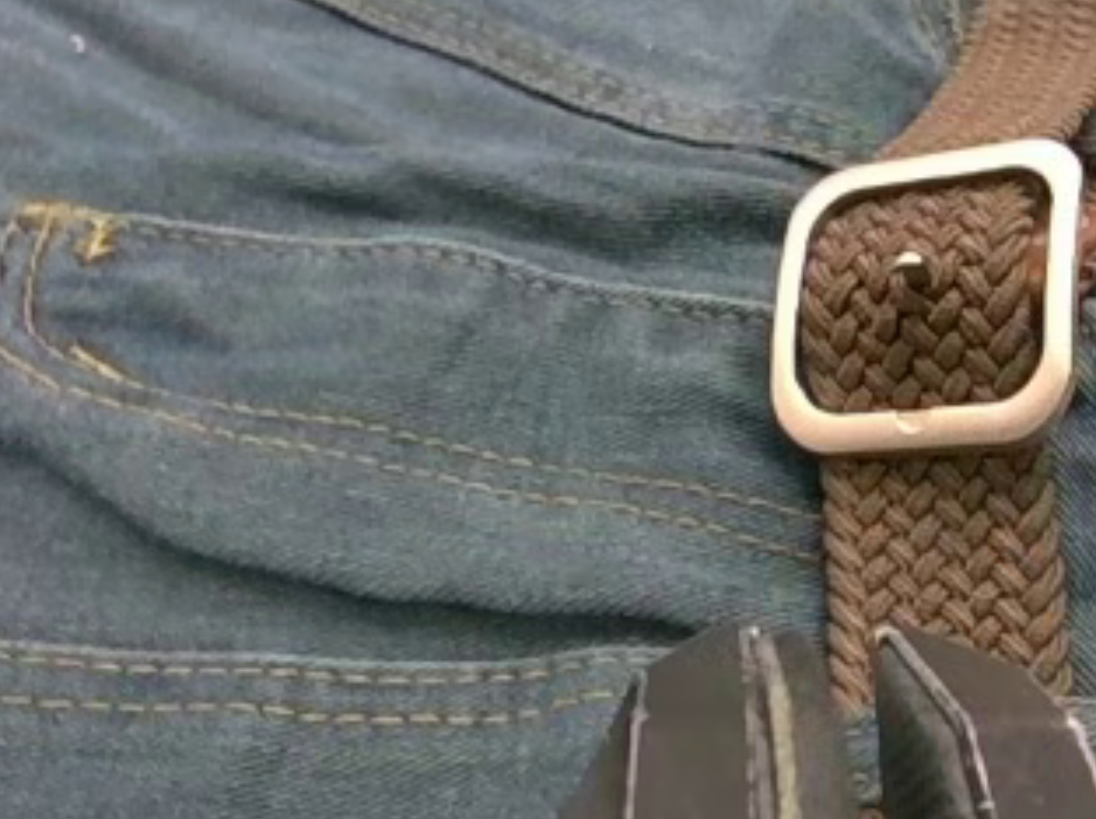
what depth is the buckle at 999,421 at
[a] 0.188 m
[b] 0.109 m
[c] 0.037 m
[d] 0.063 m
a
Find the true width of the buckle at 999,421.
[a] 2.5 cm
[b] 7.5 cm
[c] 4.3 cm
c
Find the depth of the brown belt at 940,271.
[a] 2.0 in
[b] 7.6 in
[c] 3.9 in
b
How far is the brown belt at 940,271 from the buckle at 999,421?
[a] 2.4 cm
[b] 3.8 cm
a
